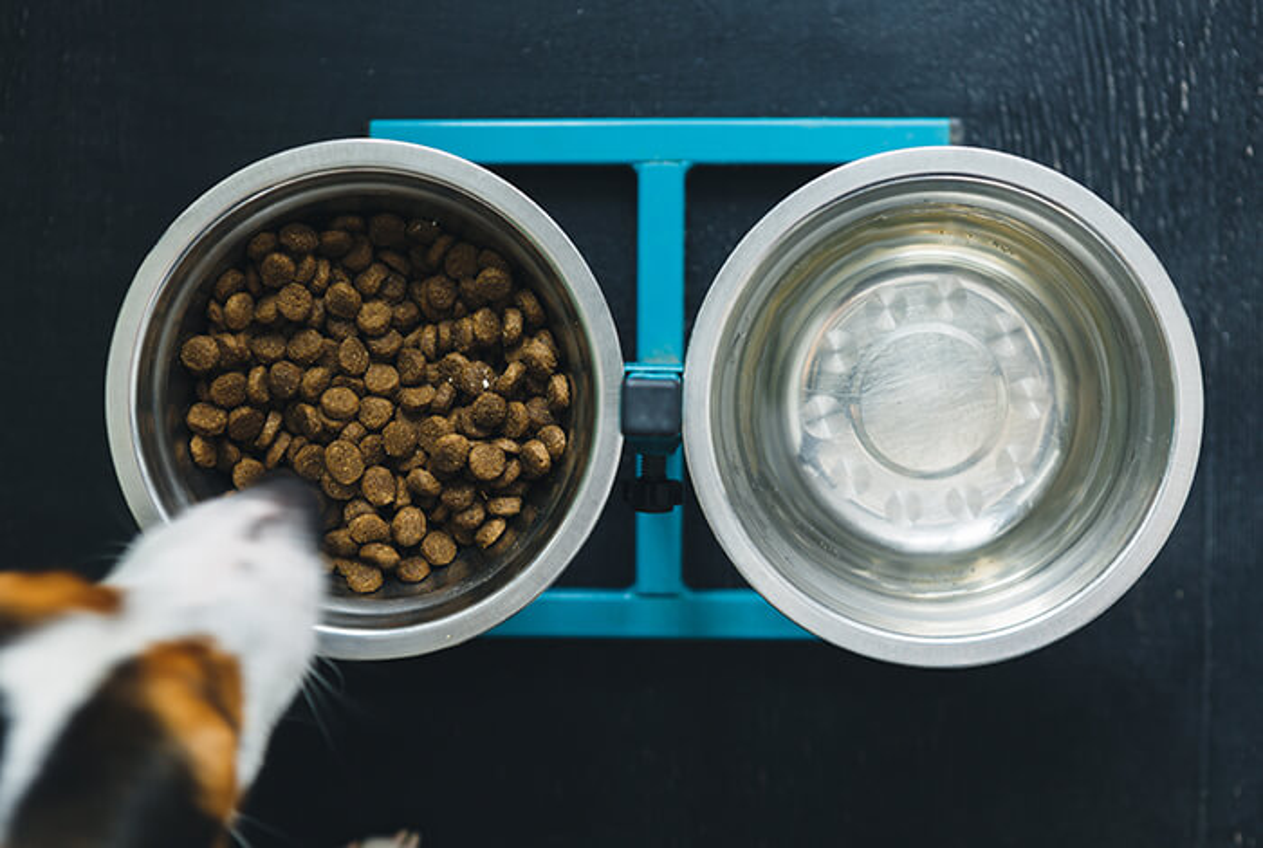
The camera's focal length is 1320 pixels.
### distance camera the spot at <951, 320>
Give it in centimeters.
54.4

### At what distance from the camera does the stainless steel bowl seen at <940, 405> appear? Give it in centimeters.
53.6

### How far from the camera would you say the bowl filled with kibble is? Give it in centimeters.
53.4

### Which is the closer of the two, the black plastic clip or the teal metal stand?
black plastic clip

### By what amount is the spot at <776, 62> deeper than the spot at <145, 305>? Give it in centimeters.
12.7

### What distance is the spot at <340, 457> from the camera at? Give it in centimeters.
52.7

